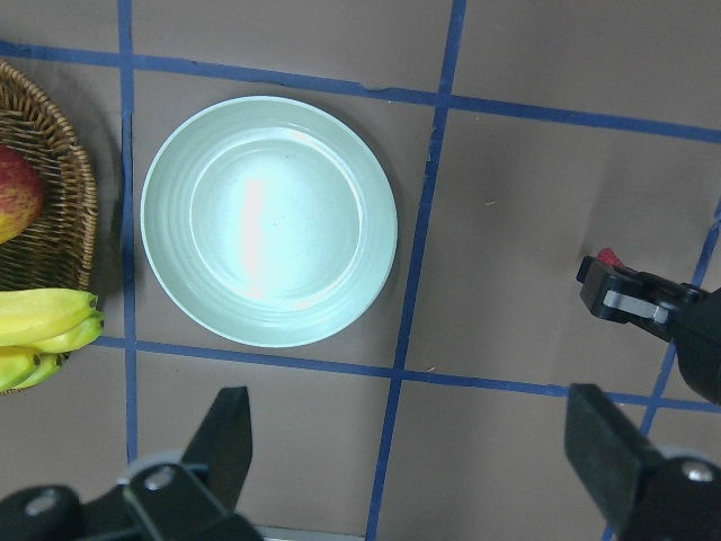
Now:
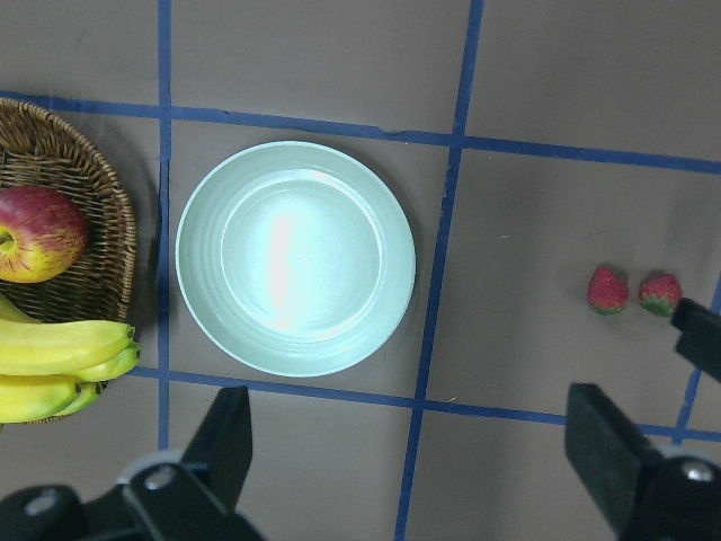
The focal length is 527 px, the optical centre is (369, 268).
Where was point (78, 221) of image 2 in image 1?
[32, 180]
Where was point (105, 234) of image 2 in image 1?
[62, 195]
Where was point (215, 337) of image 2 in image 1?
[185, 306]
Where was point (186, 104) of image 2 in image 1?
[150, 52]
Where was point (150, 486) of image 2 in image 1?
on the gripper
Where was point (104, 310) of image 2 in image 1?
[63, 277]
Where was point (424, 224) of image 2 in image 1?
[406, 189]
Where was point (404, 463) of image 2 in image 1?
[382, 433]
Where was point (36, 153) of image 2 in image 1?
out of view
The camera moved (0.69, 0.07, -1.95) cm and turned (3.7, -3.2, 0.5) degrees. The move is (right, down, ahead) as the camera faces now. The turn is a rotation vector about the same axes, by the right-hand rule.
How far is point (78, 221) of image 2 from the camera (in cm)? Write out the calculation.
Match in image 1: (32, 180)
Lens distortion: small
Without the rotation = (32, 180) rotated by (-3.7, 3.2, -0.5) degrees = (74, 220)
Shift in x = 74 - 78 = -4 px, too small to triangulate
Estimated depth: about 41.7 cm
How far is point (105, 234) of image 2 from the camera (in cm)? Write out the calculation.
Match in image 1: (62, 195)
Lens distortion: small
Without the rotation = (62, 195) rotated by (-3.7, 3.2, -0.5) degrees = (102, 234)
Shift in x = 102 - 105 = -3 px, too small to triangulate
Estimated depth: about 45.0 cm
